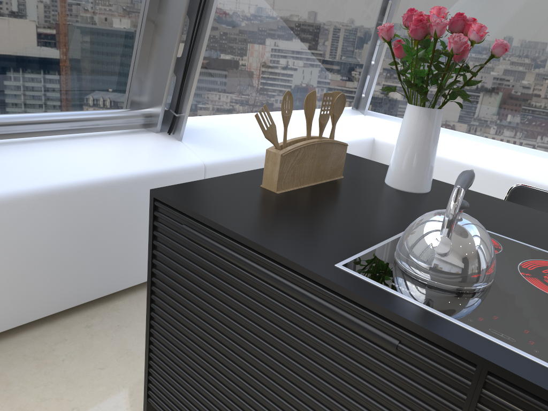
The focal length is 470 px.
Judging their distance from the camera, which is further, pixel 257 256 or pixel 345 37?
pixel 345 37

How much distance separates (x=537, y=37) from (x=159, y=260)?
2933mm

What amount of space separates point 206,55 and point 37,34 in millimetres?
953

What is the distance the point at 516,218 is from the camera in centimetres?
150

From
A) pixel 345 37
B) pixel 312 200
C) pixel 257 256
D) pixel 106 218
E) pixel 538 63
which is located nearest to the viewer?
pixel 257 256

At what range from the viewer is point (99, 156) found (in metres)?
2.17

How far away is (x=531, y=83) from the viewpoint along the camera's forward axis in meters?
3.23

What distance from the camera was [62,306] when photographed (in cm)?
208

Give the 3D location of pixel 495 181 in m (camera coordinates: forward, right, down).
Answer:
(3.13, 1.46, -0.16)

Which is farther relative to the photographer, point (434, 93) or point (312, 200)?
point (434, 93)

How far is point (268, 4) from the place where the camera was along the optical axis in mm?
2839

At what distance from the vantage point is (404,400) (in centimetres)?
92

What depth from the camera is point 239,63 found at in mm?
2959

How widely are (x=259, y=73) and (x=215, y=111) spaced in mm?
397

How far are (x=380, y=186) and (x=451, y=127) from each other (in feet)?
7.98

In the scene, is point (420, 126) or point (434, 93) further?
point (434, 93)

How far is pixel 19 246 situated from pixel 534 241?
5.91 feet

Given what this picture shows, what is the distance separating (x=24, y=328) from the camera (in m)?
2.04

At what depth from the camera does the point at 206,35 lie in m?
2.26

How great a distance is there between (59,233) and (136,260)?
0.44m

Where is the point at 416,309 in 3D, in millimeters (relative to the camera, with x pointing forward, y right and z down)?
(906, 271, 199)

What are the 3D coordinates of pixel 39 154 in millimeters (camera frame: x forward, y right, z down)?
(2022, -1000, -218)

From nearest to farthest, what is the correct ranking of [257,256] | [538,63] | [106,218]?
[257,256]
[106,218]
[538,63]
